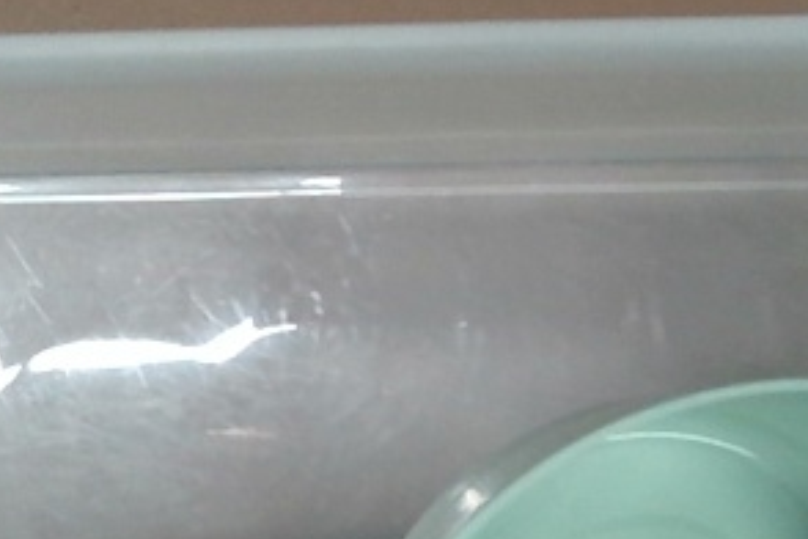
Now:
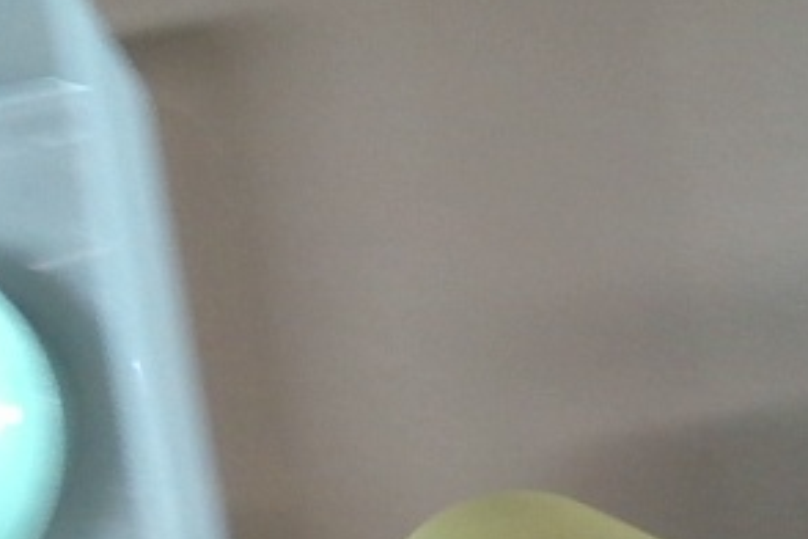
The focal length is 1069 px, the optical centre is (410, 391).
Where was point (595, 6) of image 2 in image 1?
out of view
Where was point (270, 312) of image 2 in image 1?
out of view
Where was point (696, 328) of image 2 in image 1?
out of view
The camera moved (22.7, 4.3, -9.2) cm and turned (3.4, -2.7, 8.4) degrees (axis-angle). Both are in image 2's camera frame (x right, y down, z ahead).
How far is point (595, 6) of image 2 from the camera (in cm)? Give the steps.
Match in image 1: out of view, so can't triangulate
Estimated depth ≈ 34.8 cm
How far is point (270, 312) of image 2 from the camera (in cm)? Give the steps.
Match in image 1: out of view, so can't triangulate
Estimated depth ≈ 35.3 cm
